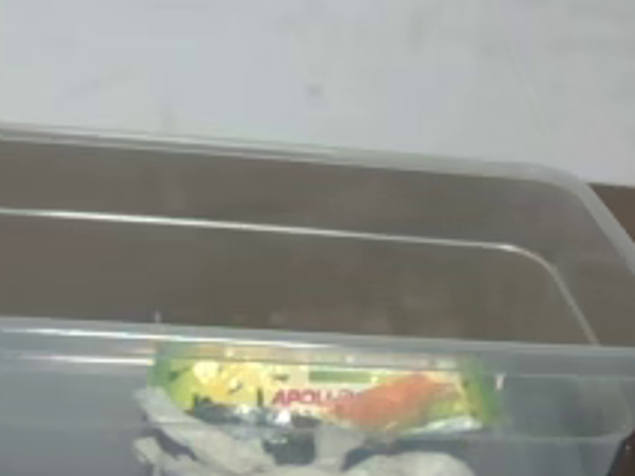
1. Say how far the spot at pixel [405, 217] is from the spot at pixel [513, 303]. I need it in centimetres. Roughly is fine. Say it as you would aloud.
six centimetres
2. Depth of the spot at pixel [43, 426] from the viewer (centimetres)? Roughly is fine. Say it as you would aloud.
twenty-seven centimetres
3. Estimate the camera's range to the spot at pixel [220, 471]. I need it in centimetres. Roughly is fine. Say it as you would aloud.
twenty-eight centimetres
4. Let me check the distance from the spot at pixel [43, 426] to the spot at pixel [573, 396]. I need it in centimetres. Roughly is fine. Say it as you would aloud.
fifteen centimetres
5. How much more depth does the spot at pixel [600, 58] have than the spot at pixel [513, 303] (centimetres)? Roughly is fine. Say it as you would aloud.
twenty-one centimetres
